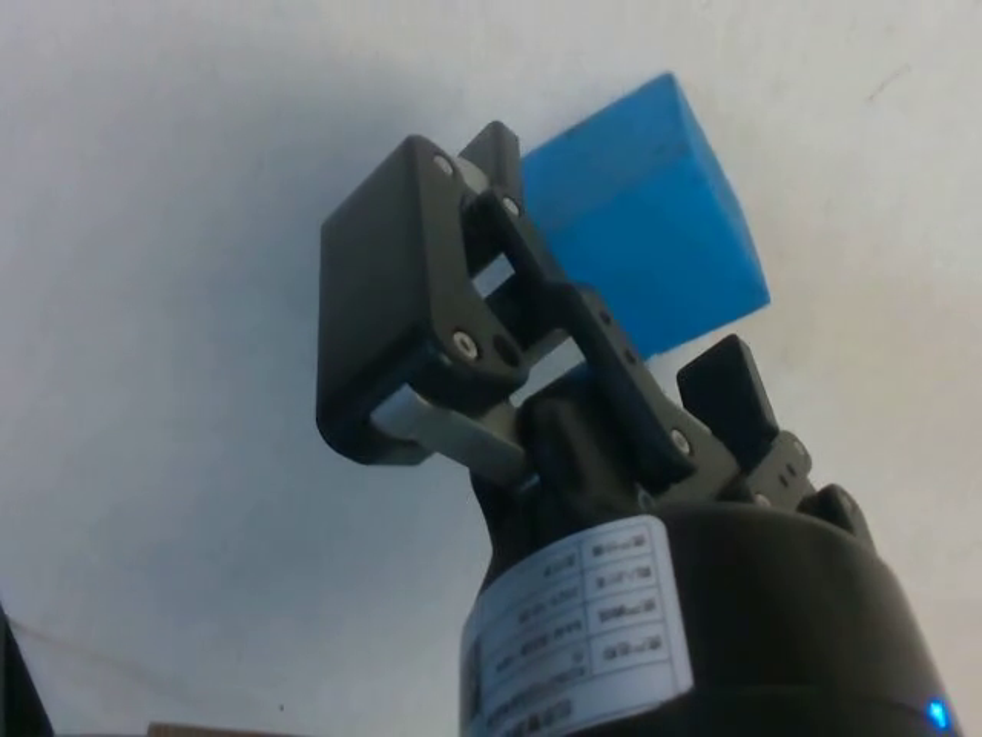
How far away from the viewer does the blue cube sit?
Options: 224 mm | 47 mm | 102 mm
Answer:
224 mm
